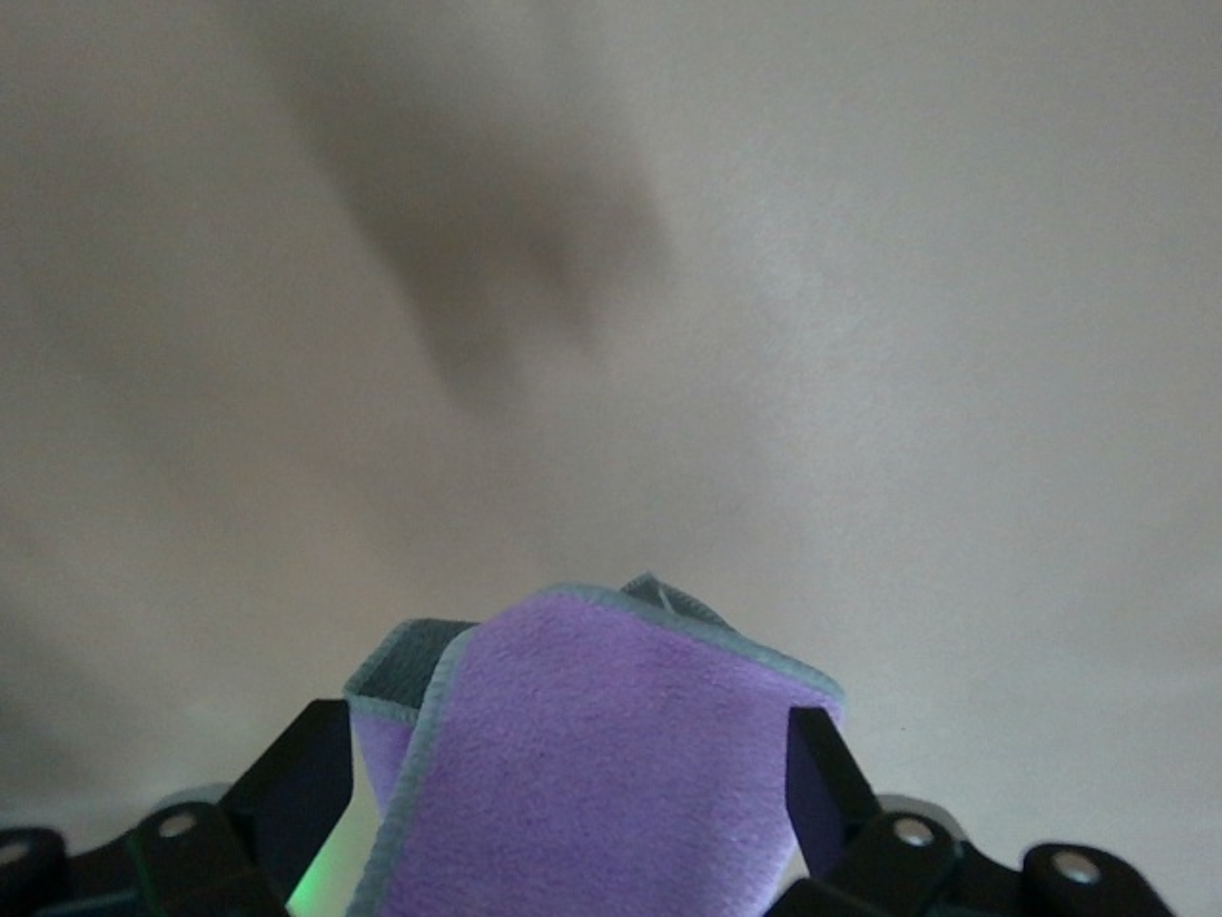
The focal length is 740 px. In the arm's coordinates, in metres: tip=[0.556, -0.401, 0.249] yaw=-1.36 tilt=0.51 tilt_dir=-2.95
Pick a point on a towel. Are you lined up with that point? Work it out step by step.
Towel: at (592, 763)
Where the gripper would land: (578, 626)
Gap right in the picture: about 0.003 m
Gap up in the picture: about -0.022 m
Picture right, in the arm's axes = (cos(yaw), sin(yaw)) = (cos(-1.36), sin(-1.36)) = (0.209, -0.978)
Picture up, in the arm's axes = (-sin(yaw), cos(yaw)) = (0.978, 0.209)
Move = gap right * picture right + gap up * picture up = 0.003 * (0.209, -0.978) + (-0.022) * (0.978, 0.209) = (-0.021, -0.008) m
Target = tip + move = (0.556, -0.401) + (-0.021, -0.008) = (0.535, -0.409) m
Length of the move = sqrt((-0.021)^2 + (-0.008)^2) = 0.022 m
Lined up (within 0.02 m)? 0.022 >= 0.02, so no
